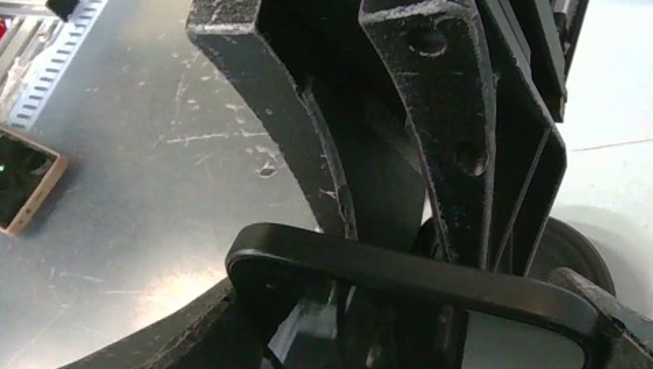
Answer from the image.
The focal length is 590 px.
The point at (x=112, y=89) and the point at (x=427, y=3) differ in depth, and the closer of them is the point at (x=427, y=3).
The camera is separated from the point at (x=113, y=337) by 452 mm.
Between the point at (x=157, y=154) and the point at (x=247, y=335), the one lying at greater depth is the point at (x=157, y=154).
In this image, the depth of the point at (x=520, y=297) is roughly 96 mm.
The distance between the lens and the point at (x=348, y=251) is 107 mm.
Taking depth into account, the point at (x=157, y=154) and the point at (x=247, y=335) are 411 mm apart.
